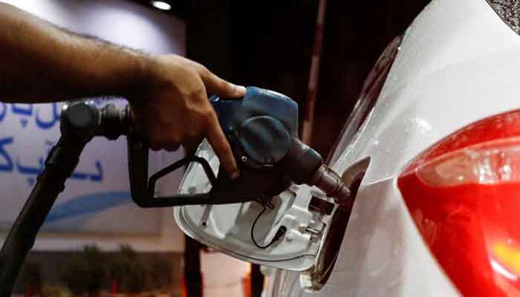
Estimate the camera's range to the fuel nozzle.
about 98 centimetres
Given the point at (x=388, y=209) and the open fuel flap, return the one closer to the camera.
the point at (x=388, y=209)
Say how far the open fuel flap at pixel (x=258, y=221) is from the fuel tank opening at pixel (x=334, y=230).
about 9 centimetres
